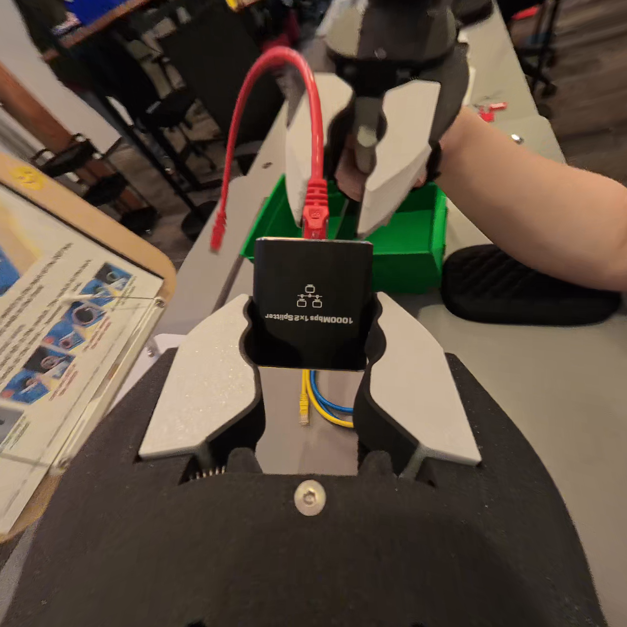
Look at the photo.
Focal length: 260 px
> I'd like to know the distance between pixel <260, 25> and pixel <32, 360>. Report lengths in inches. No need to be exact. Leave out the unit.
198
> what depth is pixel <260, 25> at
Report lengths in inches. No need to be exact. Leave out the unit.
137
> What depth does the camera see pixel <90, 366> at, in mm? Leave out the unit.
294
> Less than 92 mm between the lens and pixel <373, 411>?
yes
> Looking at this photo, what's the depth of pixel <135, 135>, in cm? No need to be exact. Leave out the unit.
155
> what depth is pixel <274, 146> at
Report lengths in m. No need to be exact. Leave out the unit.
0.90
